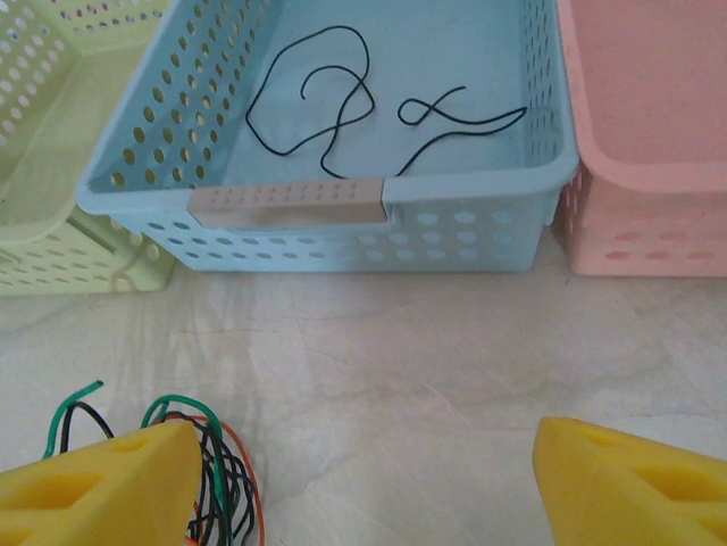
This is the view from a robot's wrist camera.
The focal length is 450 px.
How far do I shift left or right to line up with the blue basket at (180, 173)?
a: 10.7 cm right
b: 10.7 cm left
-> b
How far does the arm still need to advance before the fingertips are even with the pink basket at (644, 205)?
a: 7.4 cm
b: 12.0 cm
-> a
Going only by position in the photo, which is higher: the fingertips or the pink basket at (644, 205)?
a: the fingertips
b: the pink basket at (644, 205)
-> b
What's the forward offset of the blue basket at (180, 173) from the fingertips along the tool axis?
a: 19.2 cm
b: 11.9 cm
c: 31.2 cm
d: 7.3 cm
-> a
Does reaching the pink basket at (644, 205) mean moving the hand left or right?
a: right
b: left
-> a
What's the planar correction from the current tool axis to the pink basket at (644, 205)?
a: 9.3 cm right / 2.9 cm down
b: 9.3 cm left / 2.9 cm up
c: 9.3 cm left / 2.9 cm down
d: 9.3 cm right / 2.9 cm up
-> d
